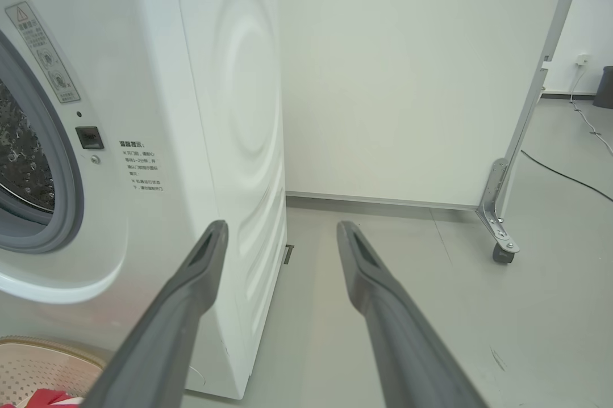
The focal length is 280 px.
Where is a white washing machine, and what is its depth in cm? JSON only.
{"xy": [95, 108], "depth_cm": 21.6}
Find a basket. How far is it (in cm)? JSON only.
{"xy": [14, 366], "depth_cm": 46.4}
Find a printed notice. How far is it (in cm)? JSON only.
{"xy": [141, 157], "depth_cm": 23.2}
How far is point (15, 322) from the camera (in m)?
0.476
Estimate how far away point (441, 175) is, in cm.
78.4
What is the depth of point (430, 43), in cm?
62.6
